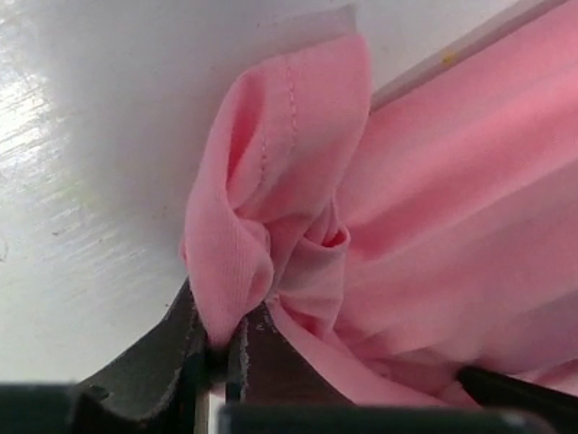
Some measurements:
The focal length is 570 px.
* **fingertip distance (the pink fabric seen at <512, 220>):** 8 cm.
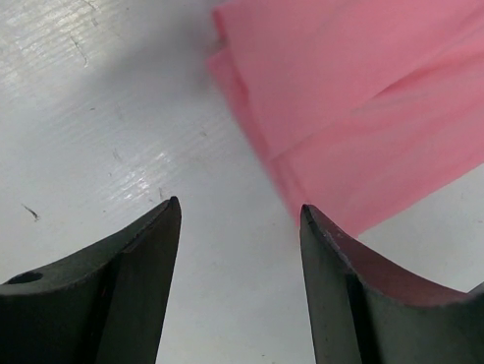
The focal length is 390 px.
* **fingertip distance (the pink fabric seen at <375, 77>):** 17 cm.
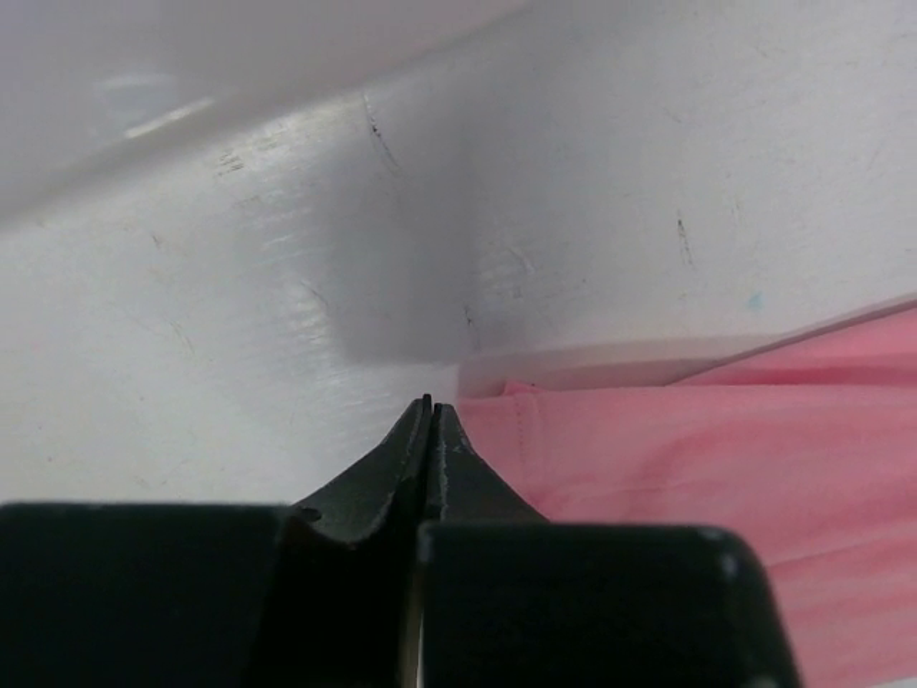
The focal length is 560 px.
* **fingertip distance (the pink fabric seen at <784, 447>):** 12 cm.
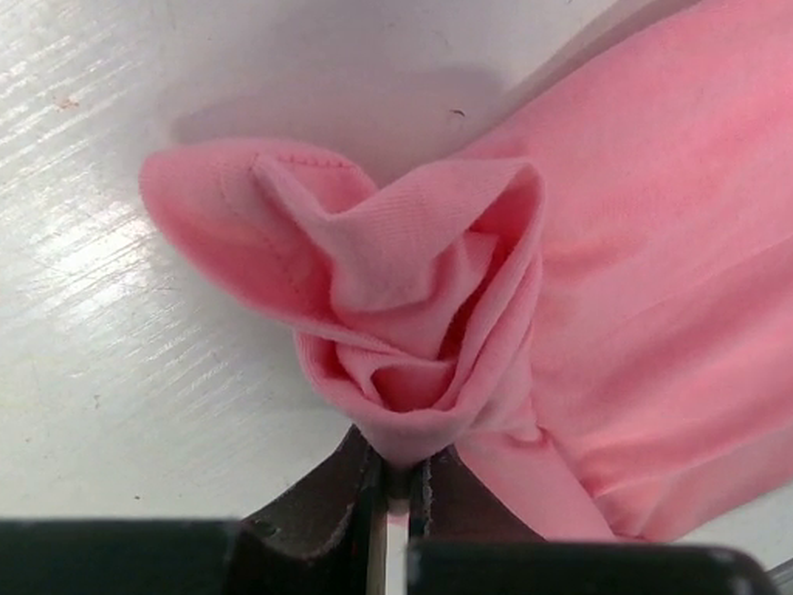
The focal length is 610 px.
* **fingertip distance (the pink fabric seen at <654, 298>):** 7 cm.
